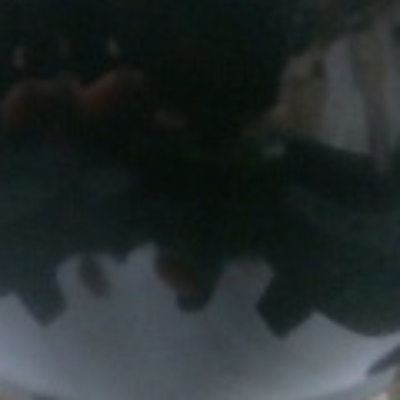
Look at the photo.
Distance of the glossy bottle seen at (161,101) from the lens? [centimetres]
Roughly 4.8 centimetres
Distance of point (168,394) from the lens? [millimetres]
Roughly 62 millimetres
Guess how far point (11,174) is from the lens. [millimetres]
Roughly 50 millimetres
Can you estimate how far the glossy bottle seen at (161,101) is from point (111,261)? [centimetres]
Roughly 1.3 centimetres
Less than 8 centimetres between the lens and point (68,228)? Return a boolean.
True
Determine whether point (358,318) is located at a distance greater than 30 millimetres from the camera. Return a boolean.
True
